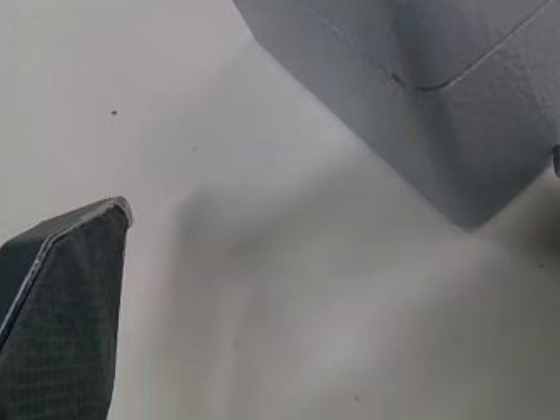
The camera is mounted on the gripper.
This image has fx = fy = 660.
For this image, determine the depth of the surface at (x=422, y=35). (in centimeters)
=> ~6.7 centimeters
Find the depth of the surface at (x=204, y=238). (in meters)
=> ~0.126 meters
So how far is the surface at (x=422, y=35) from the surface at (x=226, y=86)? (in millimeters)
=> ~79 millimeters
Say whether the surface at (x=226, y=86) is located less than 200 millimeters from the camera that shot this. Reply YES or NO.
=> YES
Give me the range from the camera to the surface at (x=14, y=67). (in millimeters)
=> ~164 millimeters
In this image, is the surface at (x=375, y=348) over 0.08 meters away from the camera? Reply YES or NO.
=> YES
